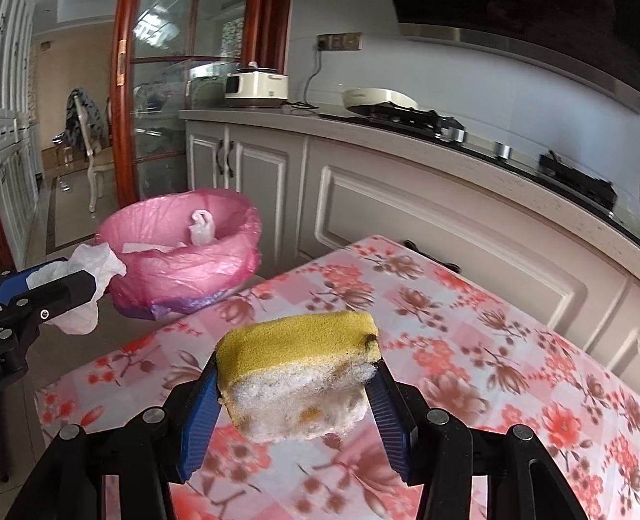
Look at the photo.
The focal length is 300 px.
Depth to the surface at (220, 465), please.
approx. 189 millimeters
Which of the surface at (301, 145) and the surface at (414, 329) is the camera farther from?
the surface at (301, 145)
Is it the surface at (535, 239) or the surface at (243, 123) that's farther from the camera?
the surface at (243, 123)
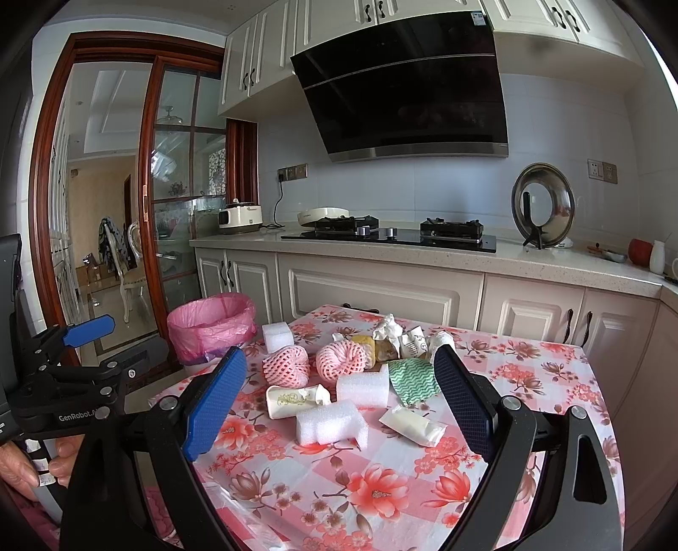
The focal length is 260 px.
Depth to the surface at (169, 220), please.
approx. 1394 millimeters
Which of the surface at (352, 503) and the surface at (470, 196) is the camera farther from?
the surface at (470, 196)
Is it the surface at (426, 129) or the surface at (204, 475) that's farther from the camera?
the surface at (426, 129)
